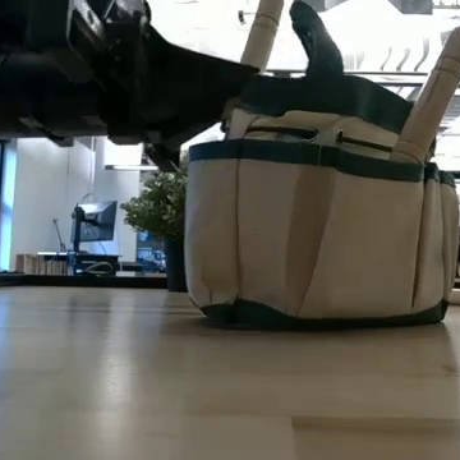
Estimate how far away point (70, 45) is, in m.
0.180
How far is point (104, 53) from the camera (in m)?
0.226
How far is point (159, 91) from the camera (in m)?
0.240
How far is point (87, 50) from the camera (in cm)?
22.2
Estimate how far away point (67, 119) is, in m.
0.259
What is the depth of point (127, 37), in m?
0.232
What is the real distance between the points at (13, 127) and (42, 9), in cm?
11.4
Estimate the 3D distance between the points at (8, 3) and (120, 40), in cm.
10.0
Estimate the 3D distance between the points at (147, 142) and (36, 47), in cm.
12.2
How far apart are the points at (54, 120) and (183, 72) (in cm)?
8.8
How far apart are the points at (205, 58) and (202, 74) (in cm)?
1.1
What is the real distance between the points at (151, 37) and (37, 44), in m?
0.080
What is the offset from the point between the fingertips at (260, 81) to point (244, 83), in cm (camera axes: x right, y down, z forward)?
-0.9, 0.6, -1.2
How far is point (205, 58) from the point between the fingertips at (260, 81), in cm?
3.7
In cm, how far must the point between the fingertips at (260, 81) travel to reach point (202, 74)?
3.8
